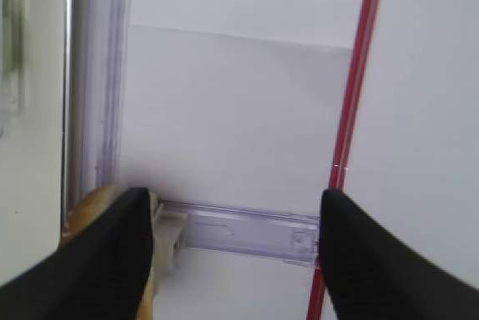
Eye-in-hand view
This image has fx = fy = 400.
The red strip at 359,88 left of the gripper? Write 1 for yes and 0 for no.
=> 0
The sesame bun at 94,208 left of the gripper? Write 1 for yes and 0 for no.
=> 1
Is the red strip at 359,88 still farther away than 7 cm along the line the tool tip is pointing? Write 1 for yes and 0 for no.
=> 1
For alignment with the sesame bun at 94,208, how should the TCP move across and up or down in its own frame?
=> left 0.081 m, down 0.066 m
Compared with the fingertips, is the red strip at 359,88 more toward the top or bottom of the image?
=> top
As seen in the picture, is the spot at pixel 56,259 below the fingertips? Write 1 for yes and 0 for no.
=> 1
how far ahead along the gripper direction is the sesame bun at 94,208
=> 0.100 m
